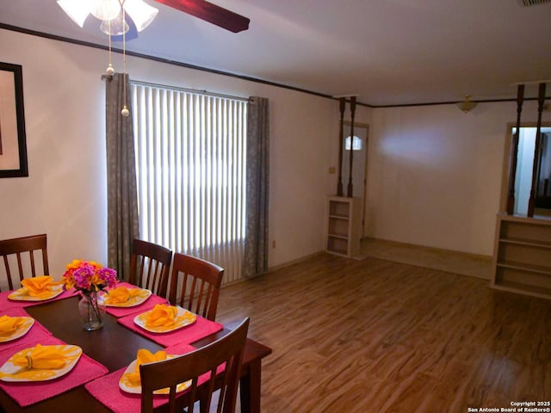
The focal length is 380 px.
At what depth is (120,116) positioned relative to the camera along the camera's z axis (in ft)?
10.3

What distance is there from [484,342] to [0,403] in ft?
10.9

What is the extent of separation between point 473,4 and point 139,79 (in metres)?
2.59

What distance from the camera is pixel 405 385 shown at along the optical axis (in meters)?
2.57

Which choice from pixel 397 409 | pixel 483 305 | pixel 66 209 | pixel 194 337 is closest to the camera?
pixel 194 337

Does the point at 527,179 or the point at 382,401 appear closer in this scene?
the point at 382,401

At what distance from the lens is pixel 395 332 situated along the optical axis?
132 inches

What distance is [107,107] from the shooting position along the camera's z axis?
3086 mm

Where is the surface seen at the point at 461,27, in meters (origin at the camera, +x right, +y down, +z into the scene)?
(1.20, -1.16, 2.48)

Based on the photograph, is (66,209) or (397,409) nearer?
(397,409)

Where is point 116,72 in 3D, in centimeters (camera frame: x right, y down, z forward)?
(-129, -109, 312)

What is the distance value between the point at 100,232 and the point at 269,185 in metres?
2.20

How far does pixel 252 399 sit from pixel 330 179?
15.2ft

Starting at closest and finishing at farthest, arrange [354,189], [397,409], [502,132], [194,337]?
[194,337] → [397,409] → [502,132] → [354,189]

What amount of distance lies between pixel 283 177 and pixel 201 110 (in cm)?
157

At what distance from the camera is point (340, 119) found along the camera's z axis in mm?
5832

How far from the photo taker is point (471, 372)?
275cm

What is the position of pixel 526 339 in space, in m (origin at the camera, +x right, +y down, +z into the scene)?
(2.13, 1.13, 3.26)

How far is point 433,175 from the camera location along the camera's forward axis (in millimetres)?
6148

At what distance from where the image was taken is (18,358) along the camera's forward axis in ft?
4.58

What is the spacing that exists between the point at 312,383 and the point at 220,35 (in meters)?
2.52

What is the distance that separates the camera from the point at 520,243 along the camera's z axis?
4.34m

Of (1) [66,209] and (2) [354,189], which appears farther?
(2) [354,189]
